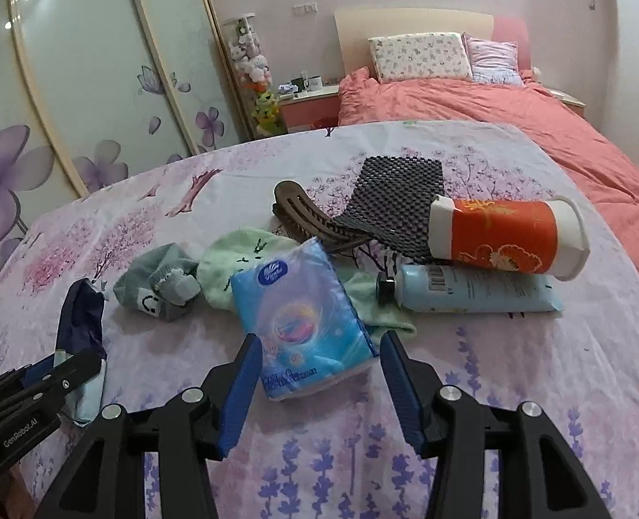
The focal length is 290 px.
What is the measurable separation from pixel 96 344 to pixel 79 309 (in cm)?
2.9

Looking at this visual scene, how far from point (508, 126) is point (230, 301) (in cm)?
39.7

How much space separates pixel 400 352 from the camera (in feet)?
0.315

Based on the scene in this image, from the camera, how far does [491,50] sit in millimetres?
1315

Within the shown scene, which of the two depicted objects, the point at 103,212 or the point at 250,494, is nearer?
the point at 250,494

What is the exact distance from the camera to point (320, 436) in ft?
0.362

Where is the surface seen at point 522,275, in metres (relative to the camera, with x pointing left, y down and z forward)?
(-0.111, 0.008, 0.128)

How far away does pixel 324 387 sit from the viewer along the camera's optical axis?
11.6cm

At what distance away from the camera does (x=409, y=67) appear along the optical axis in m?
1.445

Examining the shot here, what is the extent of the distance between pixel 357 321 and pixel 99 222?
0.408 m

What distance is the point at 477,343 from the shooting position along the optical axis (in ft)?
0.408

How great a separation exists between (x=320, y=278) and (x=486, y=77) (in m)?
2.037

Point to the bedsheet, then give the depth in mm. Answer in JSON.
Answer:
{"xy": [510, 374], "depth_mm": 108}

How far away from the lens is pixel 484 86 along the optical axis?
1313 millimetres

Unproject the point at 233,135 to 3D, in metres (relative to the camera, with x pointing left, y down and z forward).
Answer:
(0.633, -0.920, 1.926)

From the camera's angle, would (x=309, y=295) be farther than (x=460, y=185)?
No

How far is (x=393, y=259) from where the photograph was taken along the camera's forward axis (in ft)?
0.565

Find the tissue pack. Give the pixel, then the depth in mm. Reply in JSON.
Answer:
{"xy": [300, 317], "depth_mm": 125}

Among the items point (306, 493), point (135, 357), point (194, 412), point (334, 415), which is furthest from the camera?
point (135, 357)
